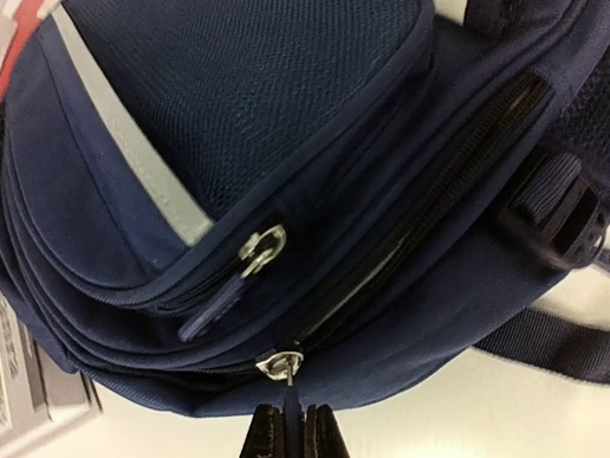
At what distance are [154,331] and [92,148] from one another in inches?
2.86

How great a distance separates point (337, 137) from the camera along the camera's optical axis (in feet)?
0.394

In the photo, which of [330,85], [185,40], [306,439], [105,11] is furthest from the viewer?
[105,11]

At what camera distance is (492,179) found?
0.126 m

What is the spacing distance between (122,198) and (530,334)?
16.4cm

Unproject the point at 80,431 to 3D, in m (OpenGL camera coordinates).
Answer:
(-0.160, -0.146, -0.237)

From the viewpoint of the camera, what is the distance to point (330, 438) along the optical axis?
0.254 feet

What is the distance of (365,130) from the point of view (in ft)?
0.407

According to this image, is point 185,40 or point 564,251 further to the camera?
point 185,40

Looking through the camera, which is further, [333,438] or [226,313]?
[226,313]

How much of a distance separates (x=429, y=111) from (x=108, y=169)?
115mm

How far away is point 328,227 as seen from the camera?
0.129 meters

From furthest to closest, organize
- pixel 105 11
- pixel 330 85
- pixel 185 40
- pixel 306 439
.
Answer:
pixel 105 11 → pixel 185 40 → pixel 330 85 → pixel 306 439

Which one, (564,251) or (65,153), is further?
(65,153)

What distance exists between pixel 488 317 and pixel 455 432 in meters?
0.061

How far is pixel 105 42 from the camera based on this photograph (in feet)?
0.527

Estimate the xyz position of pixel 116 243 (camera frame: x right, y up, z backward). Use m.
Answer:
(-0.065, -0.005, -0.130)

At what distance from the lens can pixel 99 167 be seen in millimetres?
137

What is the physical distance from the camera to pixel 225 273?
0.124 meters

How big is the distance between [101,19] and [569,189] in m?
0.225

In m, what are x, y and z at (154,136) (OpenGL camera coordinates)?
(-0.053, 0.032, -0.135)

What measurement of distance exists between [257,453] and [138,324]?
0.270 ft

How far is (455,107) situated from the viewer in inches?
5.11
